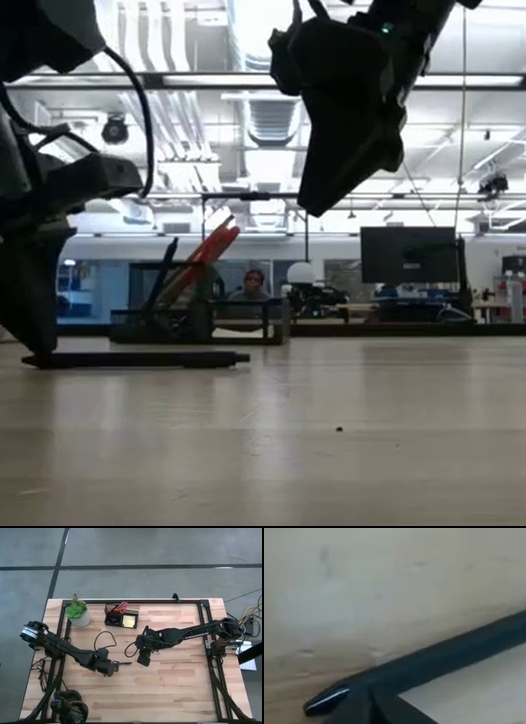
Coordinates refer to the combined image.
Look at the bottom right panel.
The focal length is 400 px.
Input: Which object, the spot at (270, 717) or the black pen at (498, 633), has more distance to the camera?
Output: The black pen at (498, 633).
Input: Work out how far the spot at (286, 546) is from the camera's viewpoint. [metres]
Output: About 0.109 m.
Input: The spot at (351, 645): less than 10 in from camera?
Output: Yes.
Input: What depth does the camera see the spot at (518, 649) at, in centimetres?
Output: About 14.7 cm.
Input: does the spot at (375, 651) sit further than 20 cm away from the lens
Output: No.
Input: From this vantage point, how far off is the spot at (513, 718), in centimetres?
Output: About 14.8 cm.
